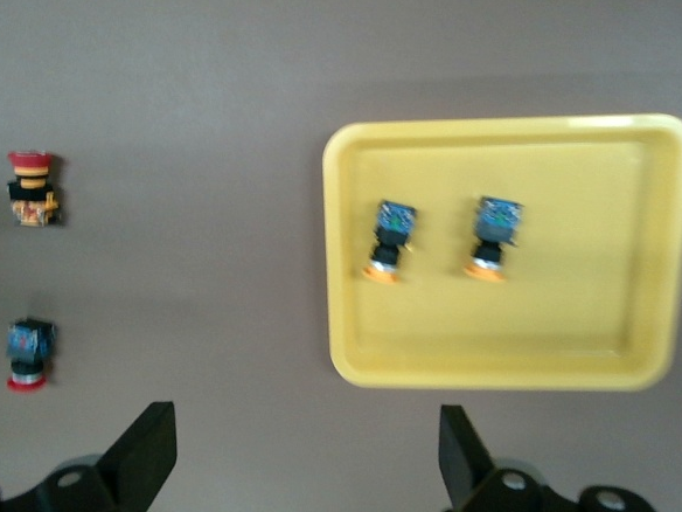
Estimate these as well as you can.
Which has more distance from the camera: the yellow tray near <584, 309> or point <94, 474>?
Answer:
The yellow tray near <584, 309>
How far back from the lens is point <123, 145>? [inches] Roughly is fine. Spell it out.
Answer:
Nineteen inches
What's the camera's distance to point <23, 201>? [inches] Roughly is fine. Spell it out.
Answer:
Eighteen inches
